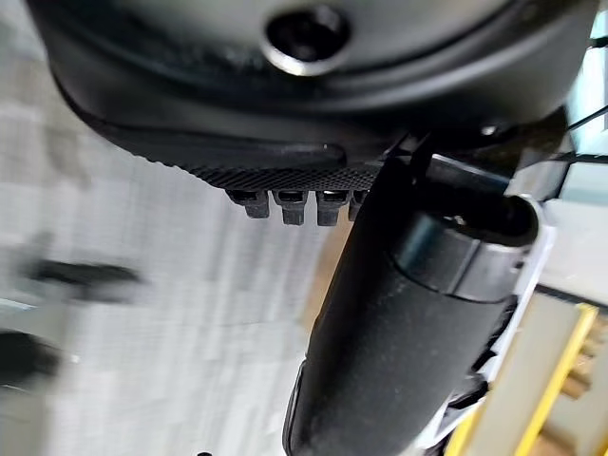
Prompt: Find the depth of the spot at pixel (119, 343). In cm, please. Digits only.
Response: 63.5

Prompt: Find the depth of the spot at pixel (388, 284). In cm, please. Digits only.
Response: 6.9

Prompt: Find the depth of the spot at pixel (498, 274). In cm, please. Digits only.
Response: 6.2

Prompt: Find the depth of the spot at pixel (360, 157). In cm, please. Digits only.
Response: 6.9

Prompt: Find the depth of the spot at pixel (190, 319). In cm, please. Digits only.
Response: 74.0

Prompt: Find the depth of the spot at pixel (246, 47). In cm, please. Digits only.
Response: 4.9

